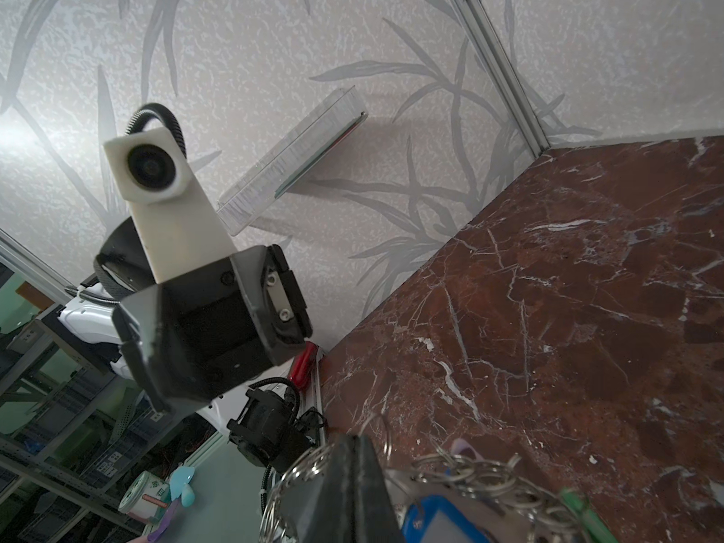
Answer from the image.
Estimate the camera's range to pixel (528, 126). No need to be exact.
74 centimetres, roughly.
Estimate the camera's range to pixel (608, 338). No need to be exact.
34 centimetres, roughly.
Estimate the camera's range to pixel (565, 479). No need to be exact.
28 centimetres, roughly.
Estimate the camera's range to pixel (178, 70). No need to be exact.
60 centimetres, roughly.
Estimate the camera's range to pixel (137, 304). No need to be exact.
14 centimetres, roughly.
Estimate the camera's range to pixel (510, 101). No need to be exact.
72 centimetres, roughly.
